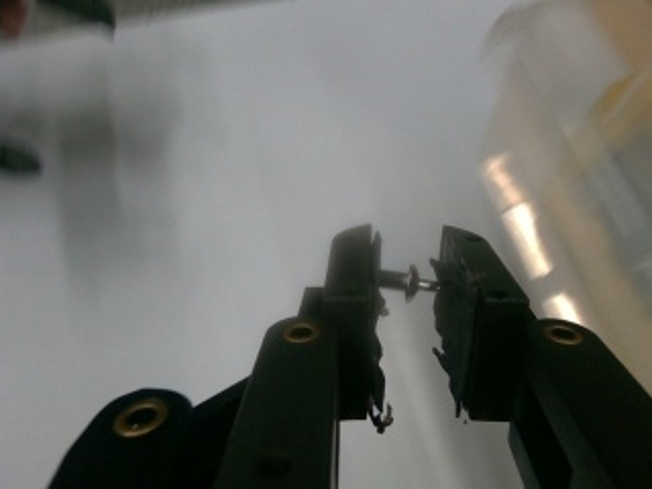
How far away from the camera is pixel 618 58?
0.346 meters

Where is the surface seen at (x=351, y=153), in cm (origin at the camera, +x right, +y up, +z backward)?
(2.0, 6.8, -33.0)

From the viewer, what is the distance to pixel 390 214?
0.310m

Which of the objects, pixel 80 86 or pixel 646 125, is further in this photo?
pixel 80 86

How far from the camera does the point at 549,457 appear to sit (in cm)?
6.2

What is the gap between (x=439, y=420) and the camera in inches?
10.15

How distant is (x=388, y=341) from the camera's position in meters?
0.277

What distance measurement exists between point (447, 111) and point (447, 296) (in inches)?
11.25

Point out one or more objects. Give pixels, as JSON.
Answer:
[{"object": "small metal screw", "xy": [410, 280]}]

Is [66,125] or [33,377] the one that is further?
[66,125]

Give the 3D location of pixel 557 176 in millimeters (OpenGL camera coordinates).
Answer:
(151, 45, -276)

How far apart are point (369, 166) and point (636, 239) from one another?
17.7 cm

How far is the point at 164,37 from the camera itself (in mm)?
382

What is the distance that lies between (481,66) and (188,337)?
0.306 m

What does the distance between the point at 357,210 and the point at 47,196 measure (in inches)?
8.68

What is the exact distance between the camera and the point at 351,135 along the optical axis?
13.23 inches

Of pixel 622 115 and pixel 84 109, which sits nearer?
pixel 622 115

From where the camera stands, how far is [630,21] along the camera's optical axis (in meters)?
0.363
